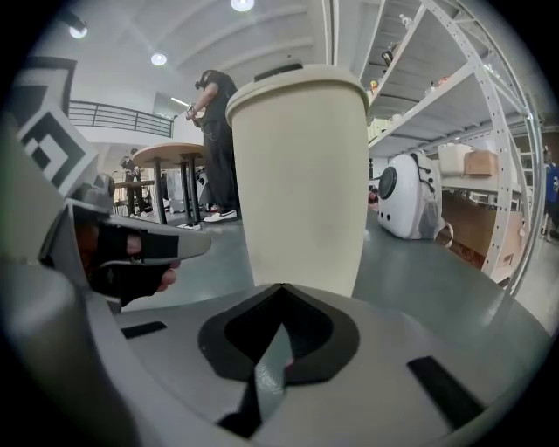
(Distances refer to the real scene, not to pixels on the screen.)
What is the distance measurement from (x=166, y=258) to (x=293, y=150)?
160 millimetres

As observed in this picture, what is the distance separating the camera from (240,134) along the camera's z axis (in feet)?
0.481

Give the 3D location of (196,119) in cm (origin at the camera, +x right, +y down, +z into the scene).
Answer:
(-88.7, -107.1, 104.0)

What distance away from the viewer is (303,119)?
0.116m

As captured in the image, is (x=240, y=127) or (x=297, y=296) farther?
(x=240, y=127)

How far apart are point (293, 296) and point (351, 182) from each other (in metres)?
0.127

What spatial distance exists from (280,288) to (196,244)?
0.094 metres

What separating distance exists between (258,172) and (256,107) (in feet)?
0.257

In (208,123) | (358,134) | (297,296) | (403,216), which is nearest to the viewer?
(297,296)

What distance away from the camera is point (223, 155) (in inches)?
39.41

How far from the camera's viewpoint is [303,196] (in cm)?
13.7

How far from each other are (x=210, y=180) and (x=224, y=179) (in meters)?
0.163

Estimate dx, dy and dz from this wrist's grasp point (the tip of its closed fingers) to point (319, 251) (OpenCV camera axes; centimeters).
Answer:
(5.2, -1.8, 4.4)

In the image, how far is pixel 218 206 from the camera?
3.775 ft

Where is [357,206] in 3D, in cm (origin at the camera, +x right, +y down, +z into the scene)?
(9.0, -1.7, 14.2)

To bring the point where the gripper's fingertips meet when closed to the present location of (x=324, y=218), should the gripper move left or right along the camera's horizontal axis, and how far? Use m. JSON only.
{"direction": "right", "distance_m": 0.055}

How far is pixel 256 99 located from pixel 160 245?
184 mm

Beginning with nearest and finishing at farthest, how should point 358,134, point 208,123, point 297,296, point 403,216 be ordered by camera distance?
point 297,296, point 358,134, point 403,216, point 208,123

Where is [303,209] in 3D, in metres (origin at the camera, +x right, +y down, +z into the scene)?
(0.025, -0.013, 0.141)

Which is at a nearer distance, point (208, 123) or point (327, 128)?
point (327, 128)

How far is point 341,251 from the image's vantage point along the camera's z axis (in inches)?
5.96

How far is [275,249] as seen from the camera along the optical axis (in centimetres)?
16.4

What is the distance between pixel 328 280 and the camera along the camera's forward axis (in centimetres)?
16.0

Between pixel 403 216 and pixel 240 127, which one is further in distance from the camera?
pixel 403 216

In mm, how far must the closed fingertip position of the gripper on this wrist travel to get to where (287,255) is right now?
57

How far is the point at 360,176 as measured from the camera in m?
0.135
